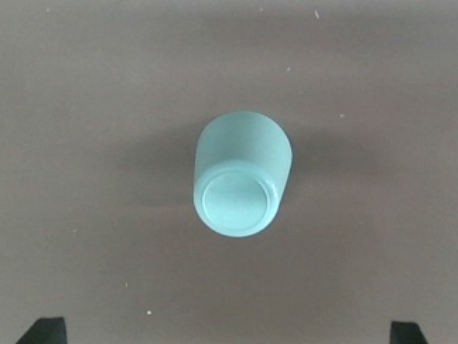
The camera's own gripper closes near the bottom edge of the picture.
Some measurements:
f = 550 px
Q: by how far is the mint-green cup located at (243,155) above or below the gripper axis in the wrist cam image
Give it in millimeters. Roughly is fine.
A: Moving 23 mm up aligns it.
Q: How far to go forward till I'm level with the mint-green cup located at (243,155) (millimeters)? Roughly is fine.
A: 206 mm forward.
